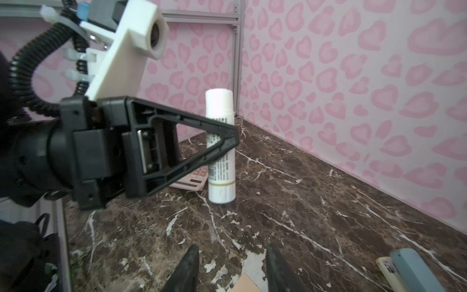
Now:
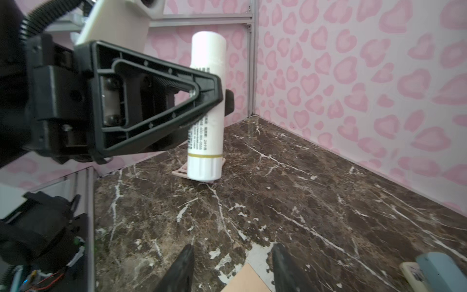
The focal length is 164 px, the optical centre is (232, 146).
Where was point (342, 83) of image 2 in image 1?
[323, 91]
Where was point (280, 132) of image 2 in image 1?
[265, 135]
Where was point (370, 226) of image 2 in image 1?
[350, 226]
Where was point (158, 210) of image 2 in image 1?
[144, 223]
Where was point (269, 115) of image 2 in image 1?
[253, 117]
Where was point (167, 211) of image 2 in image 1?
[154, 223]
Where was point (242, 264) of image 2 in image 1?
[239, 275]
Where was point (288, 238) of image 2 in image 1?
[280, 243]
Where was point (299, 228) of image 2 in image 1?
[290, 232]
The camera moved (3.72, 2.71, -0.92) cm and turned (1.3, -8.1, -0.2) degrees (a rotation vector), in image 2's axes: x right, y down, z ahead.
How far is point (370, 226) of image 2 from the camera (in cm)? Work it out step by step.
Same point in image 1: (350, 226)
Lens distortion: small, but non-square pixels can throw off triangulation
Estimated depth ~ 36.3 cm
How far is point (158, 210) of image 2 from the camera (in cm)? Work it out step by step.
Same point in image 1: (144, 223)
Lens distortion: small, but non-square pixels can throw off triangulation
Estimated depth ~ 42.5 cm
